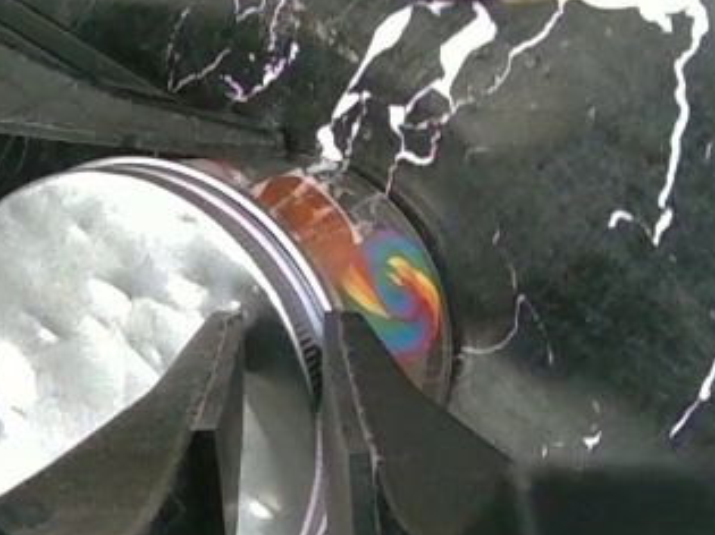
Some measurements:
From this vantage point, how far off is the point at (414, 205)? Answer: Around 210 mm.
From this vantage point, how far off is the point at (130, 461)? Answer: Around 88 mm.
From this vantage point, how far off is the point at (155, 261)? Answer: Around 160 mm.
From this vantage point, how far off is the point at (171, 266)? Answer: Around 159 mm.
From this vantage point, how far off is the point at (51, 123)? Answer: Around 177 mm.
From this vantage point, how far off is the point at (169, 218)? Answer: Around 158 mm.
